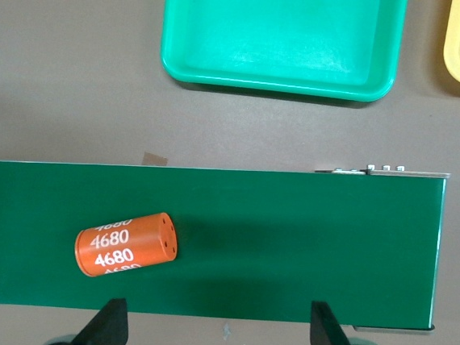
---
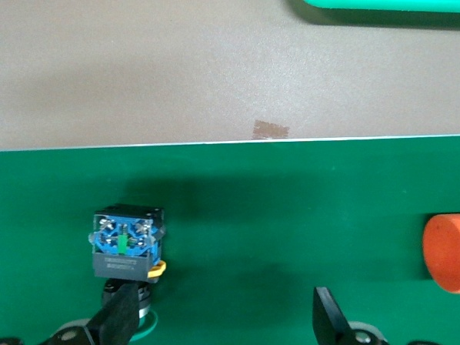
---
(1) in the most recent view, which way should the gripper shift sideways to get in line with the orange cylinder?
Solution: Right.
